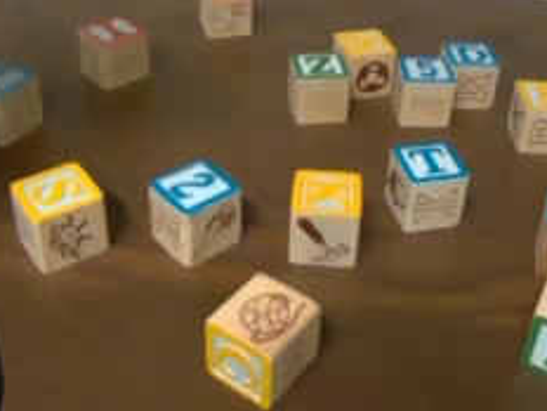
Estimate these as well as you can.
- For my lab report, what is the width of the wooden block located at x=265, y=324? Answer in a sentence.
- I'd say 3.9 centimetres.
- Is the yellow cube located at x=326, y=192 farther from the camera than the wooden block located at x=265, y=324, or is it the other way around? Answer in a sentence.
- The yellow cube is further.
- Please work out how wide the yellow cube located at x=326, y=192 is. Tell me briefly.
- Close to 2.9 centimetres.
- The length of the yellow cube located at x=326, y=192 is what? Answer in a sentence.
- I'd put the yellow cube located at x=326, y=192 at 4.1 centimetres.
